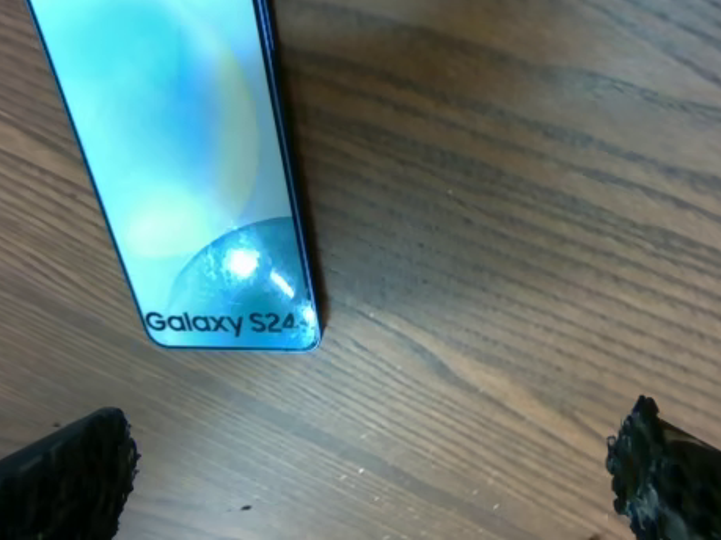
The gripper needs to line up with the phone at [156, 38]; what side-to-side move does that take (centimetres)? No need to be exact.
Something like 7 centimetres left.
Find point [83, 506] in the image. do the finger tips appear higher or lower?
The finger tips are higher in the image.
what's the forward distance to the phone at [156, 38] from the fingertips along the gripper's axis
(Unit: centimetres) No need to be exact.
Estimated 10 centimetres.
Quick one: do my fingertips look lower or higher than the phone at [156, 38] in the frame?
The fingertips are lower in the frame.
